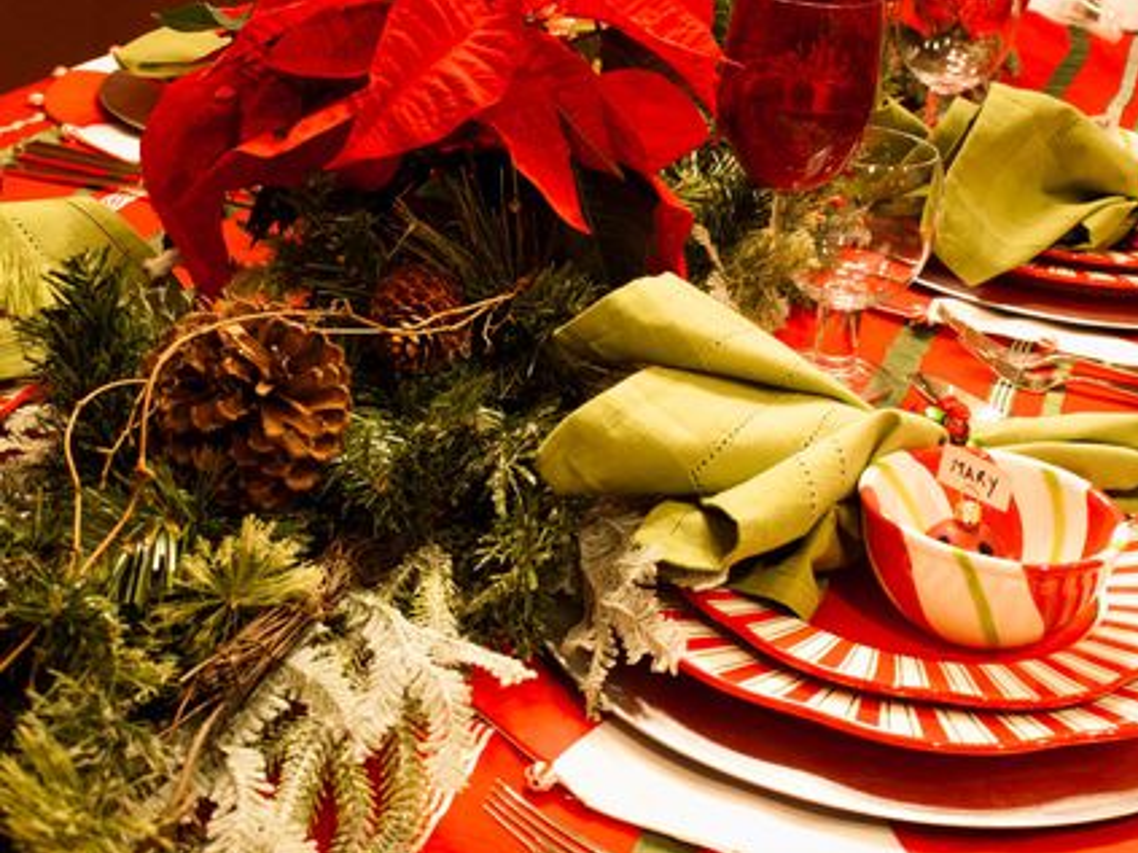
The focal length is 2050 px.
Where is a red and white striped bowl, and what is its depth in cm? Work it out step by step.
Pixel: (1007, 579)
Edge pixels: (864, 531), (1109, 569)
Span in pixels = √((1109 − 864)² + (569 − 531)²) = 248 px
True span ≈ 12.4 cm
Depth = focal length × true span ÷ span in pixels = 2050 × 12.4 ÷ 248 = 102.5 cm
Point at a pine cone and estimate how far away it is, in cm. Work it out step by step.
Pixel: (254, 402)
Edge pixels: (208, 310), (299, 493)
Span in pixels = √((299 − 208)² + (493 − 310)²) = 204 px
True span ≈ 10.2 cm
Depth = focal length × true span ÷ span in pixels = 2050 × 10.2 ÷ 204 = 102.5 cm
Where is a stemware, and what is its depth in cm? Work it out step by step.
Pixel: (870, 246)
Edge pixels: (835, 375), (899, 133)
Span in pixels = √((899 − 835)² + (375 − 133)²) = 250 px
True span ≈ 16.4 cm
Depth = focal length × true span ÷ span in pixels = 2050 × 16.4 ÷ 250 = 134.5 cm
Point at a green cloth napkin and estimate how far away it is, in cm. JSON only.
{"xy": [776, 442], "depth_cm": 109.9}
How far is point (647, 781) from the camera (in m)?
0.99
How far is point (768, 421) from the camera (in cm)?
110.6
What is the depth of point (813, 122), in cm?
124.4
